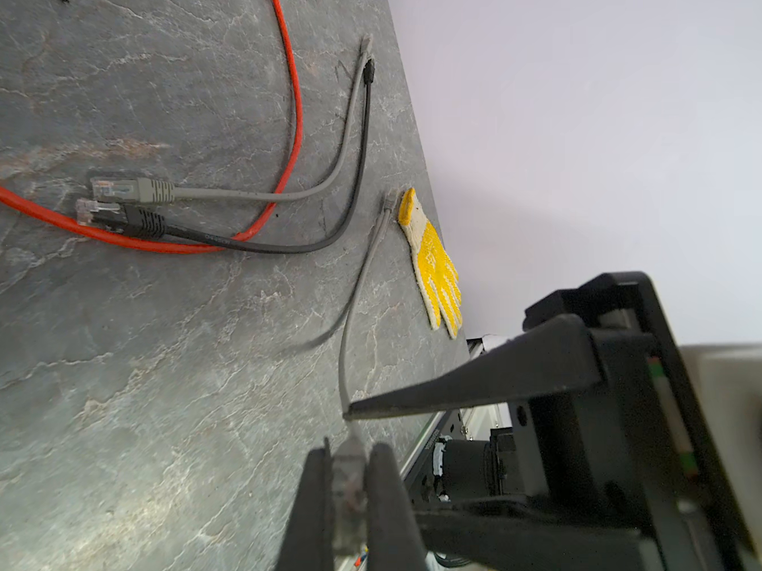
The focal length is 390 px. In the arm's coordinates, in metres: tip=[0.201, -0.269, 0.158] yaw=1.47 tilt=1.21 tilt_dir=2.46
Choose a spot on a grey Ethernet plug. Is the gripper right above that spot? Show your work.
Grey Ethernet plug: pixel (348, 493)
Spot straight below the gripper: (65, 463)
Offset right in the picture ≈ -0.010 m, ignoring height (the point only appears right of the landing spot because of the viewpoint)
Offset up in the picture ≈ -0.002 m
Picture right, in the arm's axes = (cos(yaw), sin(yaw)) = (cos(1.47), sin(1.47)) = (0.101, 0.995)
Picture up, in the arm's axes = (-sin(yaw), cos(yaw)) = (-0.995, 0.101)
Move = offset right * picture right + offset up * picture up = -0.010 * (0.101, 0.995) + (-0.002) * (-0.995, 0.101) = (0.001, -0.010) m
New position = tip + move = (0.201, -0.269) + (0.001, -0.010) = (0.202, -0.279) m
Distance to move = sqrt(0.001^2 + (-0.010)^2) = 0.010 m
Lined up (within 0.02 m)? 0.010 < 0.02, so yes
